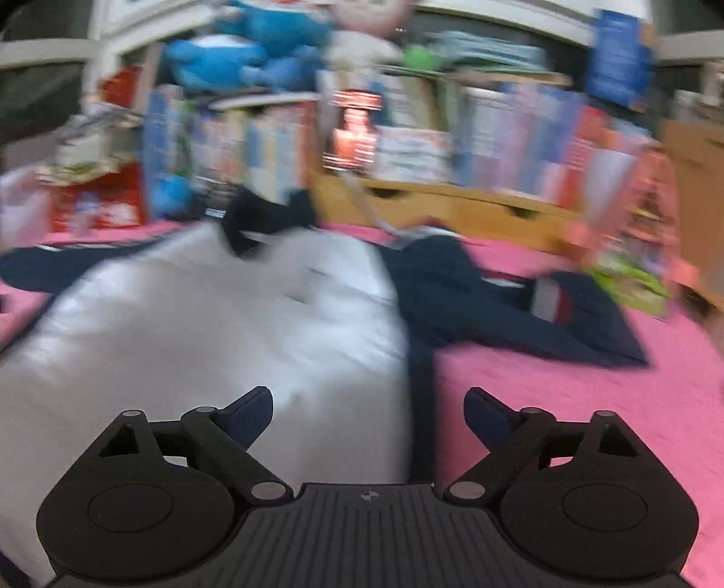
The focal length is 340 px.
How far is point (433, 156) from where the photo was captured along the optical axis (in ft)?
1.62

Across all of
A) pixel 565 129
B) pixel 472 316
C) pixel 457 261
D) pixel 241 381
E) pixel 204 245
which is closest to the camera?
pixel 241 381

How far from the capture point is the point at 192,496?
0.05 meters

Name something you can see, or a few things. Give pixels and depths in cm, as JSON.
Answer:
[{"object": "white shirt", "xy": [217, 326], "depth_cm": 26.1}]

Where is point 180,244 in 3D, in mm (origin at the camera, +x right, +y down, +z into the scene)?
(-247, -89, 388)

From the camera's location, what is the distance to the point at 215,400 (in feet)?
0.64

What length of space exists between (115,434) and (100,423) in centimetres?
14.8

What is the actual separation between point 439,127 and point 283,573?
0.61 m

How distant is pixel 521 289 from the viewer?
0.984ft

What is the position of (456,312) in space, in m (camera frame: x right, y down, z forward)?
(0.069, 0.000, 0.264)

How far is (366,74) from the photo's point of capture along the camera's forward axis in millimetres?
489

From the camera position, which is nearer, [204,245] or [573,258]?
[204,245]

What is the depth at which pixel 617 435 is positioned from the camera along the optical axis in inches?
2.73

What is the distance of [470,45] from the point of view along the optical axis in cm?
44.5

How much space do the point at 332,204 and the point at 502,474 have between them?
53.3 centimetres

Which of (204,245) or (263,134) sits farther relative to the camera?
(263,134)

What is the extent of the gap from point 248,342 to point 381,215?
13.78 inches

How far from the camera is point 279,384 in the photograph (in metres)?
0.21
